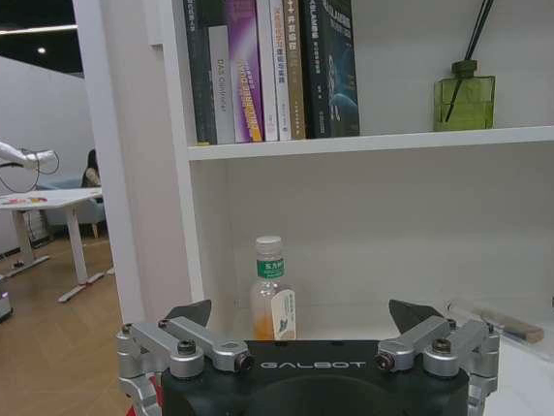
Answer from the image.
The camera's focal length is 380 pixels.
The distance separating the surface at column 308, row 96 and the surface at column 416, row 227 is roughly 35 centimetres.
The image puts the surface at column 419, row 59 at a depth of 66 centimetres.
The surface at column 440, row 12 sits 64 centimetres from the camera.
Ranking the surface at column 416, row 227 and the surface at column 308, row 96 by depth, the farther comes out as the surface at column 416, row 227.
